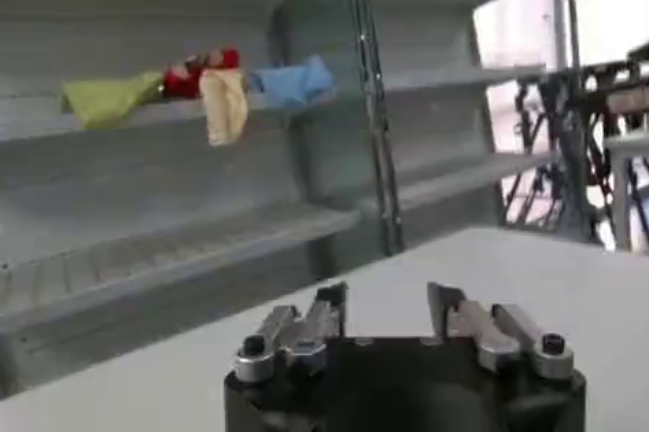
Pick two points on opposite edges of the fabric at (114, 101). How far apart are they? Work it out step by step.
True size ≈ 8.9 cm
Opposite edges: (112, 79), (117, 122)
Apparent size = √((117 - 112)² + (122 - 79)²) = 43 px
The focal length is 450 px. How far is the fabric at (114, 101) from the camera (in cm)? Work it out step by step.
Distance from the camera = focal length × true size / apparent size = 450 × 8.9 / 43 = 93.1 cm
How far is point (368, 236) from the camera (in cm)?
132.0
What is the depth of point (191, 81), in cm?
105.2
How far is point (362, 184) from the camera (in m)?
1.280
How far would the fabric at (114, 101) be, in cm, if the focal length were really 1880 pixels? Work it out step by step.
Distance from the camera = focal length × true size / apparent size = 1880 × 8.9 / 43 = 389.1 cm
